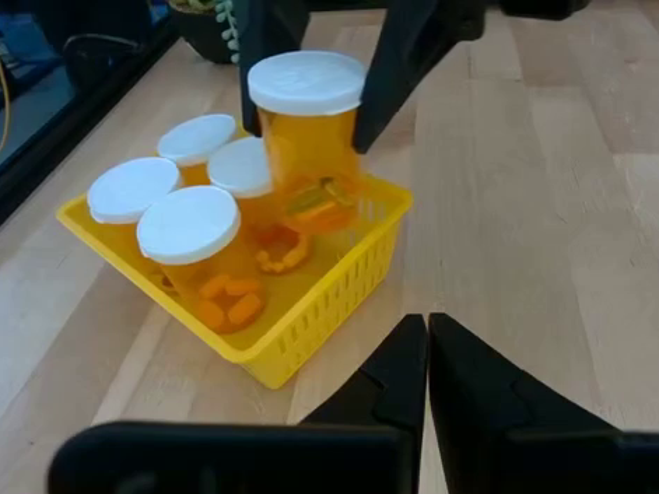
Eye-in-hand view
1. Would you mind estimating how wide the cap near (188, 226) is in cm?
4.4
2. Compare the depth of the pill bottle near (305, 83) and the cap near (188, 226); which is closer to the camera?
pill bottle
3. What's the straight distance from the cap near (188, 226) over to the pill bottle near (305, 83) in cm?
8.2
4. How far off is the yellow basket from whoever took this picture in cm?
18.0
